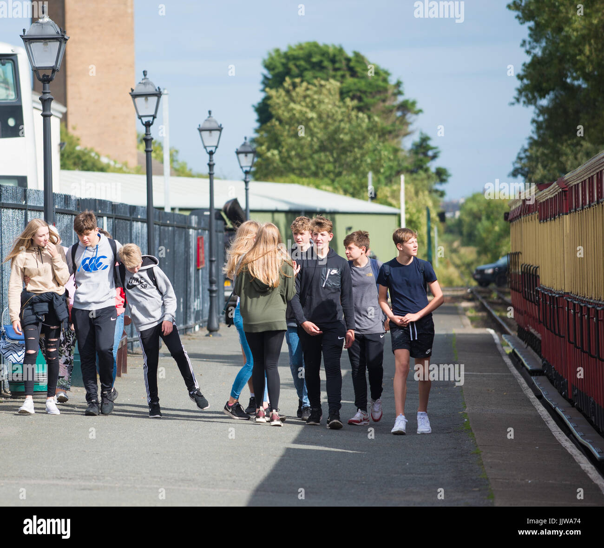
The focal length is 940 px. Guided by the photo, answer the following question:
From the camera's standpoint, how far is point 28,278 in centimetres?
888

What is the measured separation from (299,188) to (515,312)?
3306cm

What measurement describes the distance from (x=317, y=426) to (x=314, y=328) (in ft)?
3.16

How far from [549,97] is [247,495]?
33187 mm

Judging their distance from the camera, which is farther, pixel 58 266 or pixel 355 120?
pixel 355 120

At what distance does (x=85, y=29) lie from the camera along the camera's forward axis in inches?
2532

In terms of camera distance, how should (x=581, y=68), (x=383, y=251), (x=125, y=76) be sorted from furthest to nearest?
(x=125, y=76), (x=383, y=251), (x=581, y=68)

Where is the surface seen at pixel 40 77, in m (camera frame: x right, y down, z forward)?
(-2.89, -2.16, 10.44)

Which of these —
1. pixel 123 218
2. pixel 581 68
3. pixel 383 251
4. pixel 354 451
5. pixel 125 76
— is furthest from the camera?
pixel 125 76

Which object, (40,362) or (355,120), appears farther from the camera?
(355,120)

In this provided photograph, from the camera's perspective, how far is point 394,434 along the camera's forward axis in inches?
318

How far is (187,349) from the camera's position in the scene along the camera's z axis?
1558cm

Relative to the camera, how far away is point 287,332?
28.5 feet

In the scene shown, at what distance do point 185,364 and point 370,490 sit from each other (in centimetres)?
344

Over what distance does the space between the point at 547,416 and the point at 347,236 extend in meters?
2.63

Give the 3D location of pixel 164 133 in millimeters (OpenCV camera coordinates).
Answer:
(-3763, -3839, 25812)

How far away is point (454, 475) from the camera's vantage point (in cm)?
642

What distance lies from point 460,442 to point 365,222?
3684cm

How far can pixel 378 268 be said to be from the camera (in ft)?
29.3

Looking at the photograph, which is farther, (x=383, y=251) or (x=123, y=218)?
(x=383, y=251)

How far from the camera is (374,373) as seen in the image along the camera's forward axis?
8.69 m

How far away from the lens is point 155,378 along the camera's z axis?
8914mm
